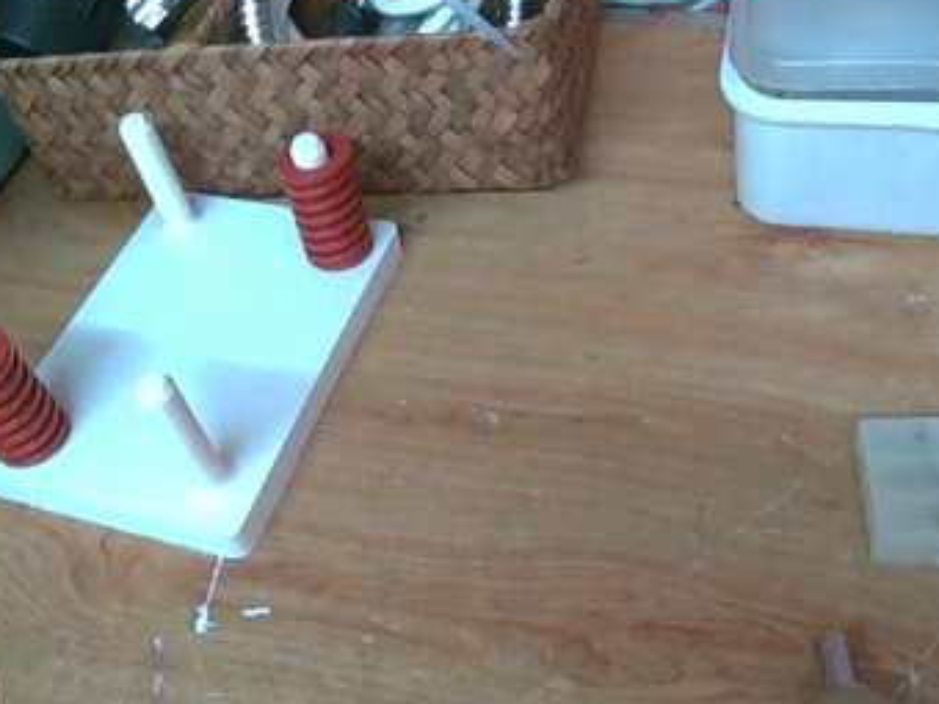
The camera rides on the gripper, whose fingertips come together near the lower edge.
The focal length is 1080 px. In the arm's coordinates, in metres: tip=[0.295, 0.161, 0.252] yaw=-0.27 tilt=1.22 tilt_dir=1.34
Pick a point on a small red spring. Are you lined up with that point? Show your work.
Small red spring: pixel (1, 401)
Spot straight below the gripper: below the image
Gap right in the image ≈ -0.200 m
Gap up in the image ≈ 0.191 m
Image right, in the arm's axes = (cos(yaw), sin(yaw)) = (cos(-0.27), sin(-0.27)) = (0.964, -0.267)
Image up, in the arm's axes = (-sin(yaw), cos(yaw)) = (0.267, 0.964)
Move = gap right · image right + gap up · image up = -0.200 · (0.964, -0.267) + 0.191 · (0.267, 0.964) = (-0.142, 0.238) m
New position = tip + move = (0.295, 0.161) + (-0.142, 0.238) = (0.153, 0.399) m
Length of the move = √((-0.142)² + 0.238²) = 0.277 m
Lined up (within 0.02 m)? 0.277 ≥ 0.02, so no
